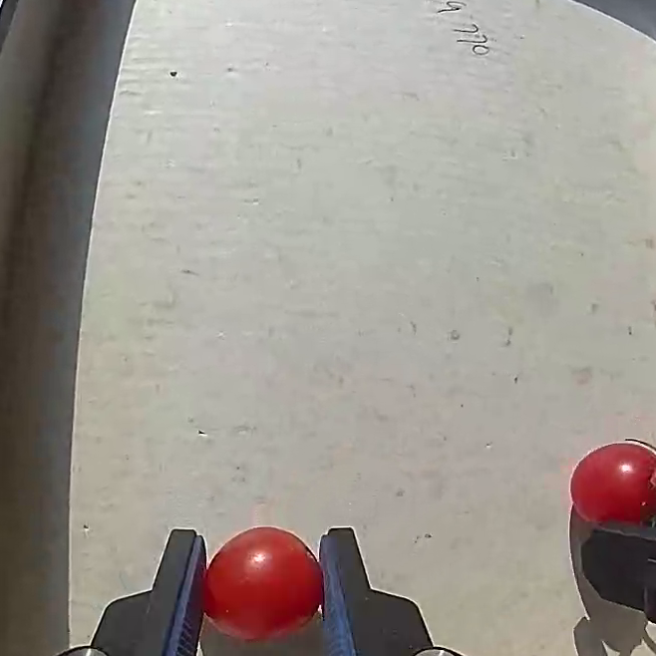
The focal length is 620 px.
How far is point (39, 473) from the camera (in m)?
0.133
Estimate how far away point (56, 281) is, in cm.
13.8
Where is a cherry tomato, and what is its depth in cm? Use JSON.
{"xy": [265, 578], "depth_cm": 10.9}
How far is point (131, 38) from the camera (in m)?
0.147
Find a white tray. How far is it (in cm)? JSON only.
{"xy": [365, 173], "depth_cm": 14.4}
